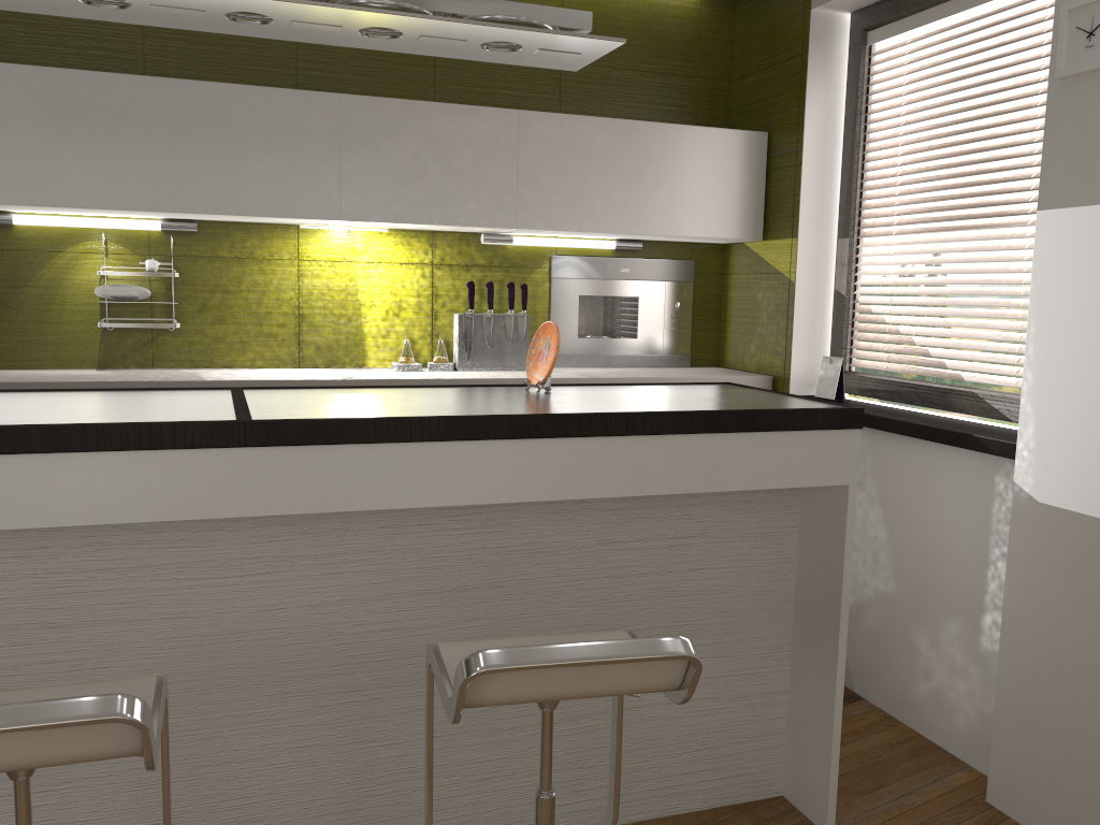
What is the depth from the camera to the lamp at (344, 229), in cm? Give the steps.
Edges: (299, 226), (389, 230)
Real size across the line of sight: about 34.9 cm
Size in the image = sqrt((389 - 299)^2 + (230 - 226)^2) = 90 px
Focal length: about 950 px
Depth = focal length * real size / size in the image = 950 * 34.9 / 90 = 368.4 cm
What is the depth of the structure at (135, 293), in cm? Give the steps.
Edges: (105, 234), (105, 329)
Real size across the line of sight: about 34.0 cm
Size in the image = 329 - 234 = 95 px
Depth = focal length * real size / size in the image = 950 * 34.0 / 95 = 340.0 cm
